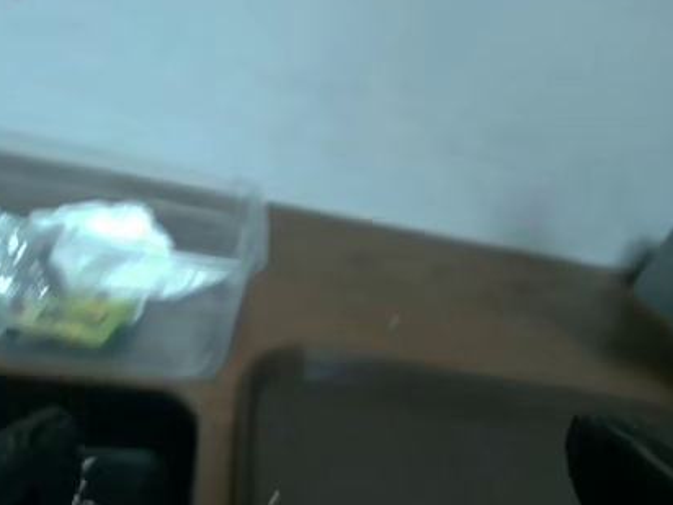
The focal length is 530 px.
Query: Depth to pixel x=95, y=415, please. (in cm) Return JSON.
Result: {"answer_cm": 27.1}
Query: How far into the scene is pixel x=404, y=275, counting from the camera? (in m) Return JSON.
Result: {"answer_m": 0.550}
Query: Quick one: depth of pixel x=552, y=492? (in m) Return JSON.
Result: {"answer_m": 0.340}
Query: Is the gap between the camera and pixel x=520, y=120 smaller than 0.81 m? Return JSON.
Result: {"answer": true}
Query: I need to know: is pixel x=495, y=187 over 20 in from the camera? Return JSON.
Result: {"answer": true}
